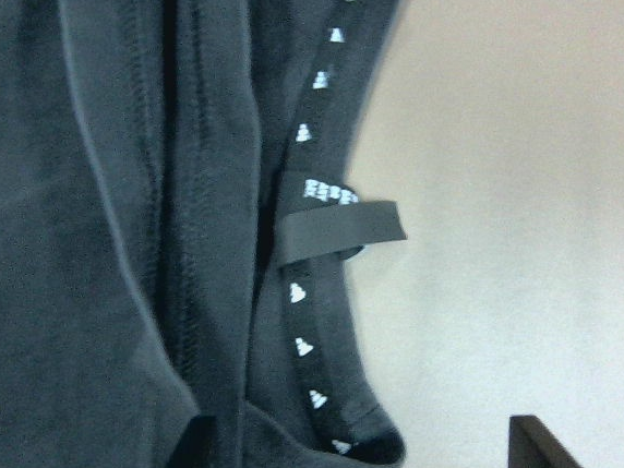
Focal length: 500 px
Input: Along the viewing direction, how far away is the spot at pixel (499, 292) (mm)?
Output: 199 mm
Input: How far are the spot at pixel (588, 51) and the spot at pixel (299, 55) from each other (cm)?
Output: 14.4 cm
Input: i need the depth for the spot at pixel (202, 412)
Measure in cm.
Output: 15.4 cm
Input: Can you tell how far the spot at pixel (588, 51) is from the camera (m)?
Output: 0.239 m
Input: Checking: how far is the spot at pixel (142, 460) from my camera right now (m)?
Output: 0.155 m
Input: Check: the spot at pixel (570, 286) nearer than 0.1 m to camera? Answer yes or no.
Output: no
